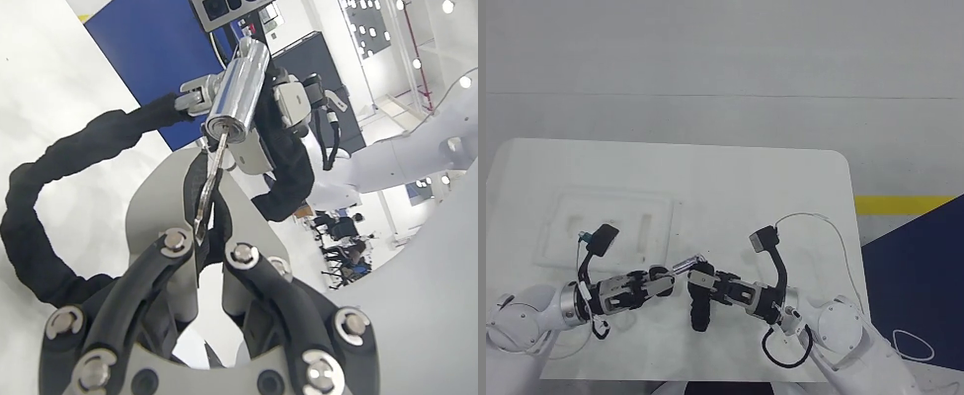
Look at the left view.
Prompt: How far does the surface at (386, 288) lie from the point of view of this shot?
[1] 63 centimeters
[2] 38 centimeters
Response: [2]

Prompt: Distance from camera: which is greater, the surface at (421, 85) or the key @ (210, 182)?
[1] the key @ (210, 182)
[2] the surface at (421, 85)
Response: [2]

Prompt: Is the surface at (297, 235) nearer to the point the photo was taken from than the shiny metal cylinder @ (237, 91)?
[1] Yes
[2] No
Response: [2]

Prompt: How far is the surface at (96, 70) from me, looking through this camera?
[1] 46 centimeters
[2] 25 centimeters
Response: [1]

